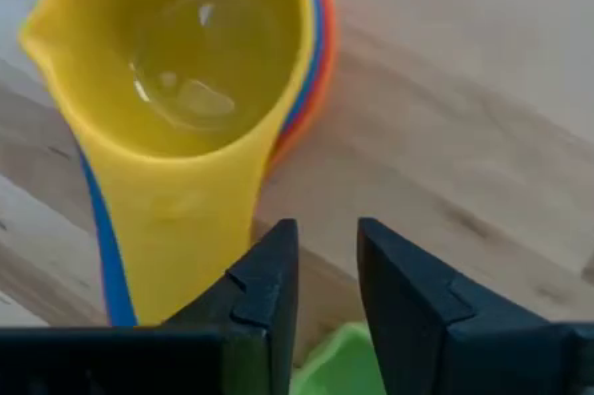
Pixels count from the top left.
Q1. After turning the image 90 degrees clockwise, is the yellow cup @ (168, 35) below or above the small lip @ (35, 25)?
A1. below

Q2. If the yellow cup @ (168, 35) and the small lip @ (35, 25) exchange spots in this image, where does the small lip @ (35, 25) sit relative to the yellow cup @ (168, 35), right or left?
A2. right

